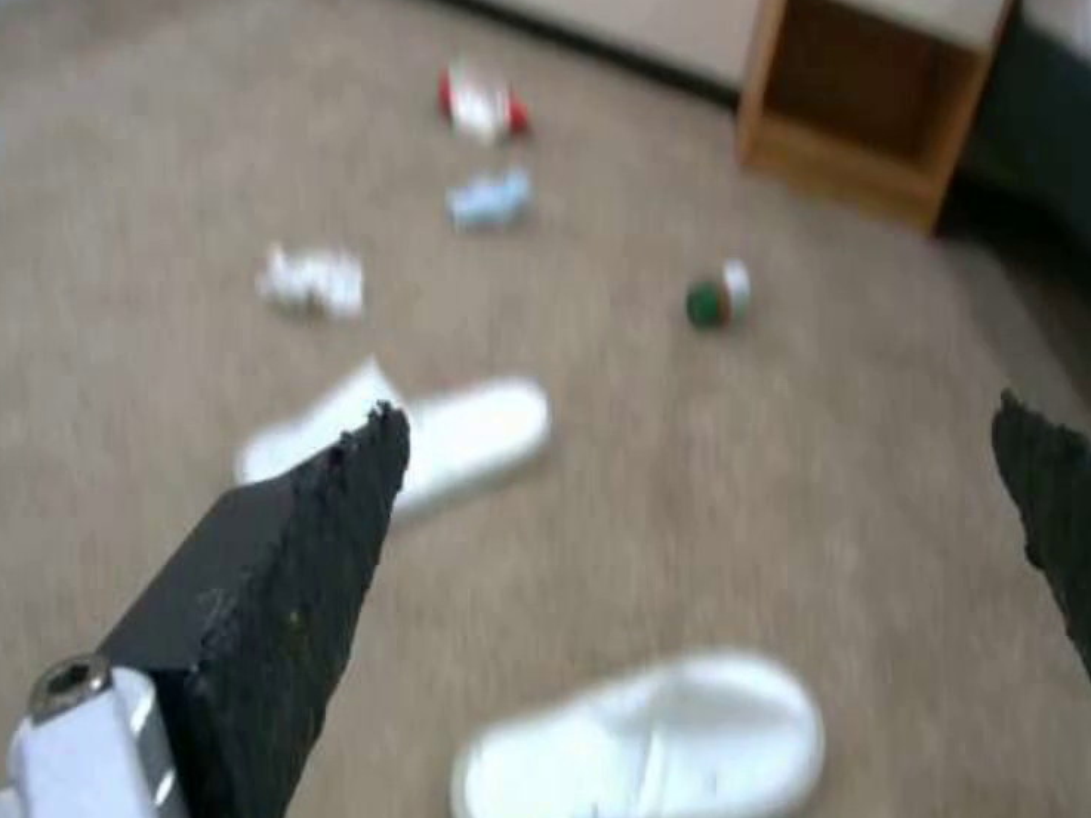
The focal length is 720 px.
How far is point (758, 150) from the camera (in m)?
1.406
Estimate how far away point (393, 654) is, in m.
0.509
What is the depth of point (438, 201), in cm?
99.2
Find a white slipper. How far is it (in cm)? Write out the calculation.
Pixel: (697, 747)
Endpoints: (452, 799), (821, 723)
Span in the image = √((821 - 452)² + (799 - 723)²) = 377 px
Real span ≈ 26.1 cm
Distance from the camera = focal length · real span / span in the image = 720 · 26.1 / 377 = 49.8 cm
